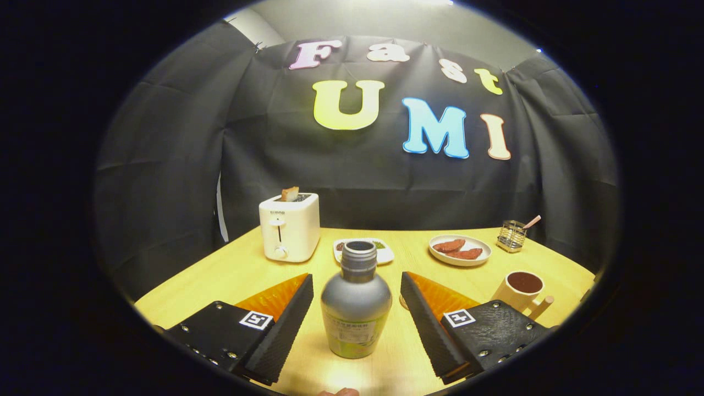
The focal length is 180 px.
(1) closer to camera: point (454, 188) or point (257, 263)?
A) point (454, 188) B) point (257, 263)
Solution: B
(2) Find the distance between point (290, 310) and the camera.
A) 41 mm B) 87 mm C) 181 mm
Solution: B
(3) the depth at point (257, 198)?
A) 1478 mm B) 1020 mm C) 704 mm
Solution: C
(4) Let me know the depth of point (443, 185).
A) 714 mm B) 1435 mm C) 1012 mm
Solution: A
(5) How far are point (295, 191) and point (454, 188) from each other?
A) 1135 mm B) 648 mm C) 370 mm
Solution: B
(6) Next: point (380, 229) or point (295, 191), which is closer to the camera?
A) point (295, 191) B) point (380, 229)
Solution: A
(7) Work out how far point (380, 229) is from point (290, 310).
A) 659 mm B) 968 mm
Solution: A
